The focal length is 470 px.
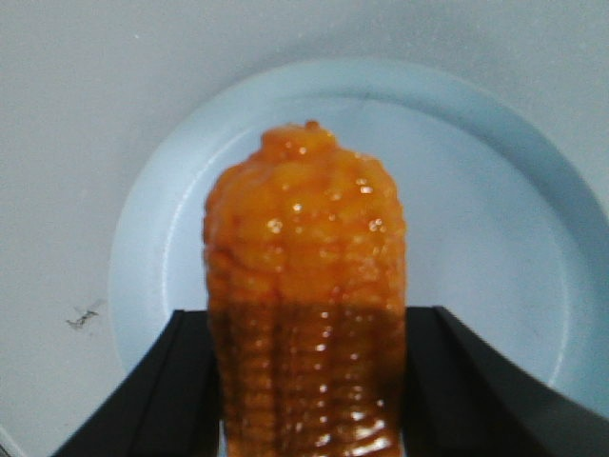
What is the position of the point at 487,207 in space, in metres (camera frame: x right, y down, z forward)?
(0.065, -0.004, 0.165)

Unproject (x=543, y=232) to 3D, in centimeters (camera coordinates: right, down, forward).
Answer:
(8.3, 0.5, 16.2)

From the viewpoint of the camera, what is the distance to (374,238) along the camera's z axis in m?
0.085

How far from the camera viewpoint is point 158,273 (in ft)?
0.660

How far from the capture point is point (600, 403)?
6.30 inches

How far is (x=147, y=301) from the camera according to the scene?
0.203 metres

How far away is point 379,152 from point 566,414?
113mm

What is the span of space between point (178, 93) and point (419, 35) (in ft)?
0.310

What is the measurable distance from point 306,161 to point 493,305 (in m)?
0.115

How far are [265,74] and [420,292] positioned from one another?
0.100 metres

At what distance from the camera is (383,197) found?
87mm

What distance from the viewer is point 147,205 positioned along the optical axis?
189 millimetres

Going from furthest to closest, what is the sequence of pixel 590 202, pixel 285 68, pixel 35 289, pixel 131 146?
pixel 35 289 → pixel 131 146 → pixel 285 68 → pixel 590 202

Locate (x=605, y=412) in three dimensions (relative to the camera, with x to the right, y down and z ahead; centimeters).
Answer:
(10.3, 6.6, 16.0)

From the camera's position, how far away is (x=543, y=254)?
0.163 m

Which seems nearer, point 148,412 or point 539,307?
point 148,412

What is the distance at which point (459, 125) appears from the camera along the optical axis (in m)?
0.163

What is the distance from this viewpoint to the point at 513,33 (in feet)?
0.511

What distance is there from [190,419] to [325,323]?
0.089 ft

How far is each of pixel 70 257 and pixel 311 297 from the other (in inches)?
6.70

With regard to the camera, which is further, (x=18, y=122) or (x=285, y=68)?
(x=18, y=122)

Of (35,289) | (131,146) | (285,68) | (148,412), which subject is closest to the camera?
(148,412)

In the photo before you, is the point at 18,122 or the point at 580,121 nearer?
the point at 580,121
